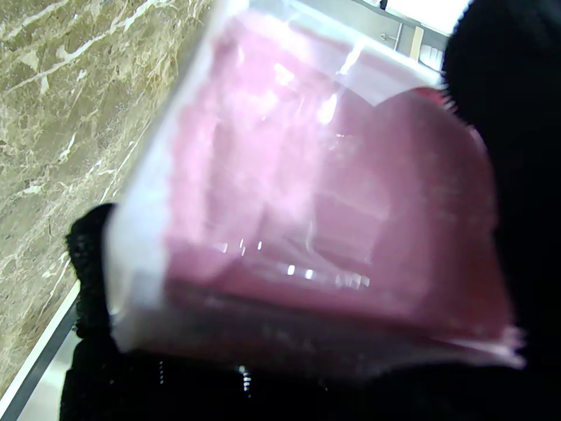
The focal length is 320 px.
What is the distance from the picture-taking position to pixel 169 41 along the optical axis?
40.5 cm

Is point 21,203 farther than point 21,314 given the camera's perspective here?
No

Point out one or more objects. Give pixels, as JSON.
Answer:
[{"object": "pink container", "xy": [299, 199]}]

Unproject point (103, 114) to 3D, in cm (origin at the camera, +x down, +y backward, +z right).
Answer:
(-10.3, -34.5, -18.9)

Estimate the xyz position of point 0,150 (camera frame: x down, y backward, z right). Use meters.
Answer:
(-0.046, -0.245, -0.212)

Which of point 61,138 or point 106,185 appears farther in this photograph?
point 106,185

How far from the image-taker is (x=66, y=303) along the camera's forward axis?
1.516ft

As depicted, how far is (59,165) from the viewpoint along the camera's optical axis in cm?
31.7

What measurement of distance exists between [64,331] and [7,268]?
227 millimetres

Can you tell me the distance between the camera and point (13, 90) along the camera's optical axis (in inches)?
9.14

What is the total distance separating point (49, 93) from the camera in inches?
10.43

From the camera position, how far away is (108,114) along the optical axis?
0.353m

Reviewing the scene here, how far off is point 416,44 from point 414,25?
4.32 inches

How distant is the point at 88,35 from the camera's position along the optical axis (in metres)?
0.276

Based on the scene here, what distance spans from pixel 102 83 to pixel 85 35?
0.183ft

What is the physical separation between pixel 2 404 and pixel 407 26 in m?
1.305

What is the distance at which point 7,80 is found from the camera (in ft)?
0.734

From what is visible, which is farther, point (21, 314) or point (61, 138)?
point (21, 314)
